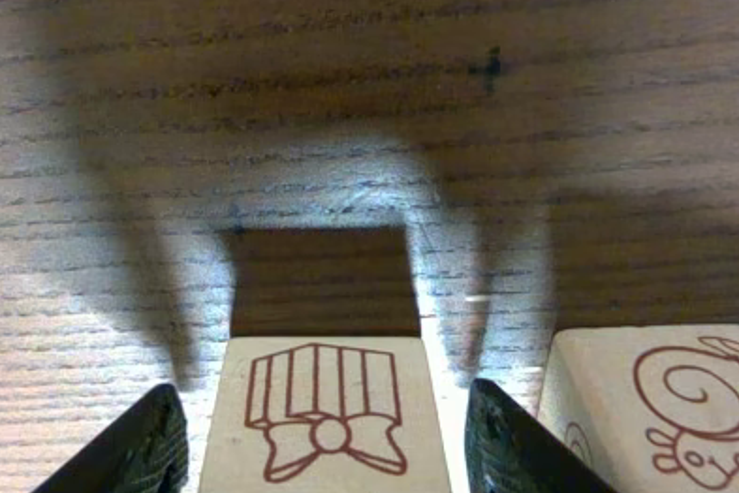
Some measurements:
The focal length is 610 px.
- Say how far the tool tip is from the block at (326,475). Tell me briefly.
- The gap is 0.021 meters.
